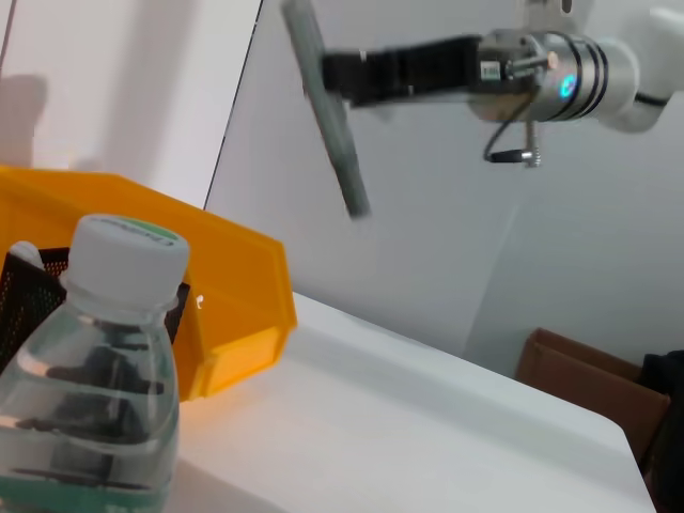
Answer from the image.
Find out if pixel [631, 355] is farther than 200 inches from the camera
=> No.
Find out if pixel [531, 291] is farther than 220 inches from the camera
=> No.
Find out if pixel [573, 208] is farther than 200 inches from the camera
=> No.
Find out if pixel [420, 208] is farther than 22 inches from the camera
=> Yes.
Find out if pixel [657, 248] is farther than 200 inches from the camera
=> No.
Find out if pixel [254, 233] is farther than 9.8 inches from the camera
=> Yes.
